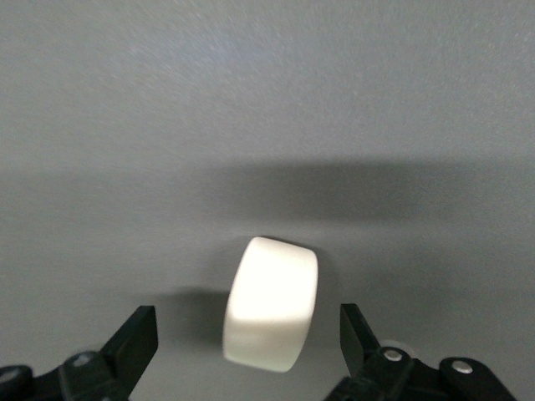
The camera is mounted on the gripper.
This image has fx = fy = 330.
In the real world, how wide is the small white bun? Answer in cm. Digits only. 3.8
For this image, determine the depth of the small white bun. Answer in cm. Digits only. 14.4
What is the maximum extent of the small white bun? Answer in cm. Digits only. 5.9
